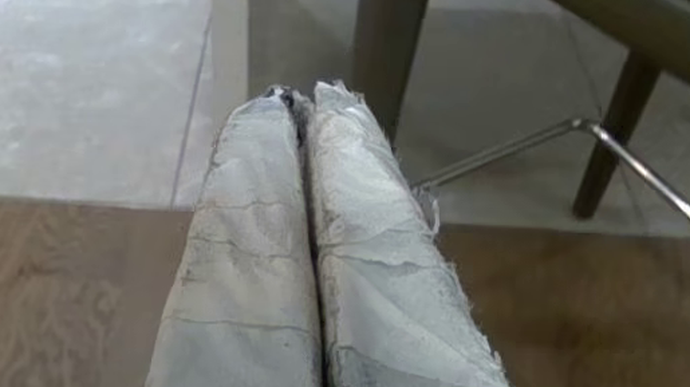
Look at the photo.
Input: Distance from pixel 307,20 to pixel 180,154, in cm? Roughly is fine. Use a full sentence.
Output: Taking depth into account, pixel 180,154 and pixel 307,20 are 40 cm apart.
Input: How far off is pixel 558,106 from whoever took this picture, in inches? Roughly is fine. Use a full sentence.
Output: Seen from the camera, pixel 558,106 lies at a depth of 52 in.
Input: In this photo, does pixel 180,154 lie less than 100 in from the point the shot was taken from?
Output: Yes.
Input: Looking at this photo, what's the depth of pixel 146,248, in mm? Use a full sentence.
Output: Relative to the camera, pixel 146,248 sits at a depth of 1042 mm.
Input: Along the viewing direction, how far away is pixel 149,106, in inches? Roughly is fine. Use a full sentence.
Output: From the lens, pixel 149,106 is about 49 in away.
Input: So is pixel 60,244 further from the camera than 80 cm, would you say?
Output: Yes.
